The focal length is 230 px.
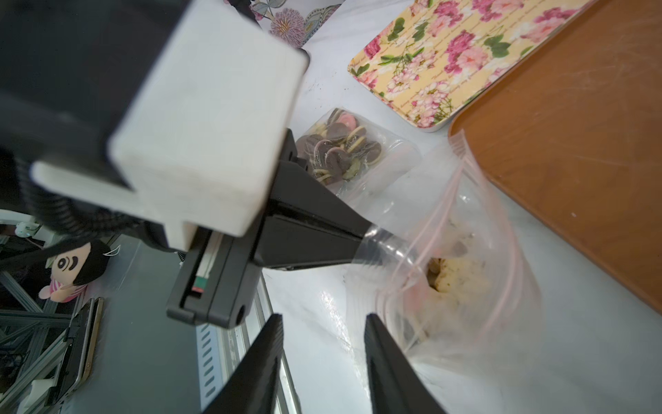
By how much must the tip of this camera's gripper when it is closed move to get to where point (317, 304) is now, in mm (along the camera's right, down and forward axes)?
(-7, 58, 160)

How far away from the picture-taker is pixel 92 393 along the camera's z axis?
16.09 inches

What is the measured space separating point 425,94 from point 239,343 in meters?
0.373

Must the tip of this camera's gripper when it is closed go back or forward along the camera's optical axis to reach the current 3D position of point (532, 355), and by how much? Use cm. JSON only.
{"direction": "forward", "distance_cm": 6.2}

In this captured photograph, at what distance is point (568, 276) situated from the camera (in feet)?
0.536

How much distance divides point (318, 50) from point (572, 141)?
453 millimetres

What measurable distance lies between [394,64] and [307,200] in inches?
12.85

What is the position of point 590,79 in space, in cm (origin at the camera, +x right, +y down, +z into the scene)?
(23.7, -9.8, 20.5)

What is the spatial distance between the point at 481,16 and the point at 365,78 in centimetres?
16.0

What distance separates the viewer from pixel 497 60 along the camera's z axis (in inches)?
10.25

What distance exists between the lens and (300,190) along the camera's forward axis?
107mm

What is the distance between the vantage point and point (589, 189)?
0.175 metres

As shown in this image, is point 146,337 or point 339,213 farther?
point 146,337

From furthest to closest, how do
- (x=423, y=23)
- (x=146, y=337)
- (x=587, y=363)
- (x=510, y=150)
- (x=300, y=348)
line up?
(x=146, y=337), (x=423, y=23), (x=300, y=348), (x=510, y=150), (x=587, y=363)

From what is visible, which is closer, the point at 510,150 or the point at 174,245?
the point at 174,245

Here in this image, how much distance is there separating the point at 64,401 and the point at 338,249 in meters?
0.697

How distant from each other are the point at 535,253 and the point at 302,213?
19.1 centimetres

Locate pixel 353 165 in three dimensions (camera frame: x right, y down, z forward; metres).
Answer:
(0.037, -0.038, 0.286)

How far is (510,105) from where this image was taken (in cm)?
23.2

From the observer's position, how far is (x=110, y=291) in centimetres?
53.7

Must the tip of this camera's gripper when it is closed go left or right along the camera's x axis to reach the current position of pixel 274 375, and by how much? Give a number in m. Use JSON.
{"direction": "left", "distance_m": 0.018}

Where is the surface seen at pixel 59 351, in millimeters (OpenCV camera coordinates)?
(-577, 313, 506)

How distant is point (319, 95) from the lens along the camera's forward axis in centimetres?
42.4

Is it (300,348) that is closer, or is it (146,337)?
(300,348)

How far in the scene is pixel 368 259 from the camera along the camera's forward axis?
10.4cm

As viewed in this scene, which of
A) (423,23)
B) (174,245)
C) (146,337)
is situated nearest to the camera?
(174,245)

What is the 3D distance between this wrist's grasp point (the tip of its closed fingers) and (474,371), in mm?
148
